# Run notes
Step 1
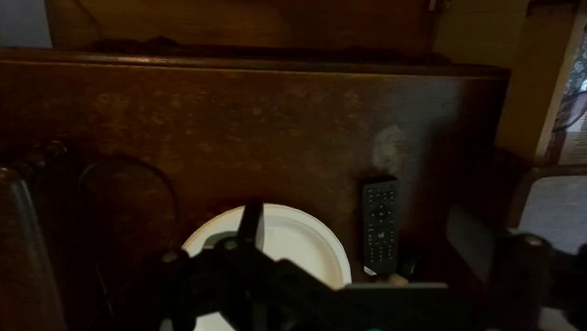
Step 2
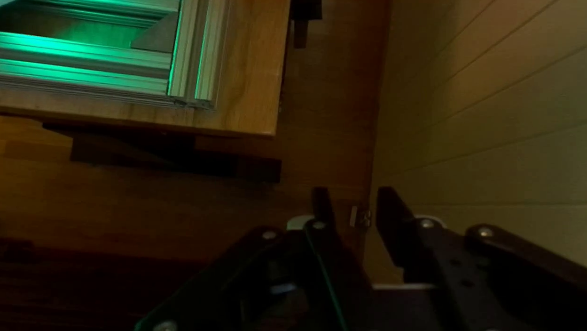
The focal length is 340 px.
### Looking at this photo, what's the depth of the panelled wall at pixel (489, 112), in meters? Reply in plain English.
Close to 0.538m.

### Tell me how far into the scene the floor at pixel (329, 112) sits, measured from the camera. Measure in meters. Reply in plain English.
1.227m or so.

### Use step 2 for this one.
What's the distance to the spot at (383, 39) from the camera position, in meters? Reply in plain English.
1.272m, roughly.

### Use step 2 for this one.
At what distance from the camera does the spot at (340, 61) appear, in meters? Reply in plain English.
Around 1.253m.

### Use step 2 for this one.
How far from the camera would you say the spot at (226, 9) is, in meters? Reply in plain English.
About 0.328m.

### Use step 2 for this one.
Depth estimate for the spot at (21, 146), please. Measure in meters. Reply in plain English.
Maybe 1.171m.

